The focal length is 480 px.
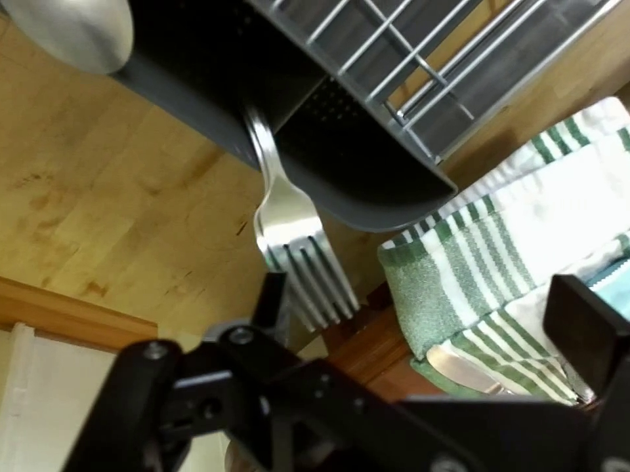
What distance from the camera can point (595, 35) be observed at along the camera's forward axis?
0.41 meters

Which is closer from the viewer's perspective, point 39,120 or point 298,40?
point 298,40

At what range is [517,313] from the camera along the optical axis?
341mm

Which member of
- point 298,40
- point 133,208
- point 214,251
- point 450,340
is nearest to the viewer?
point 298,40

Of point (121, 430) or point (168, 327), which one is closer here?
point (121, 430)

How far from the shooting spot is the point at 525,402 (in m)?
0.10

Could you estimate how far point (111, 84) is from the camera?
32.8cm

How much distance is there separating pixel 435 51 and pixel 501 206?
0.379 ft

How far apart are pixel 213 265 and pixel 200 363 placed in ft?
1.19

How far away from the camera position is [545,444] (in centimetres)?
8.3

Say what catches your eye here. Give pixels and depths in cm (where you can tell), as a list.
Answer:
- fork (288,222)
- knife (459,368): 37.3 cm
- single spoon bowl (75,29): 14.5 cm

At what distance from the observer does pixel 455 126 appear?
0.976 ft

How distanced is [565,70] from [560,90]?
0.02m

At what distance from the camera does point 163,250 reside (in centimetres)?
43.9

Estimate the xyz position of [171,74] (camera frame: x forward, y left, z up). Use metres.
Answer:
(0.199, 0.059, 0.066)

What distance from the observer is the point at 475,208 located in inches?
13.07

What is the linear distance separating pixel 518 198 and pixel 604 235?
61mm

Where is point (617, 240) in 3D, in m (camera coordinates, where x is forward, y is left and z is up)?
(0.319, -0.203, -0.003)
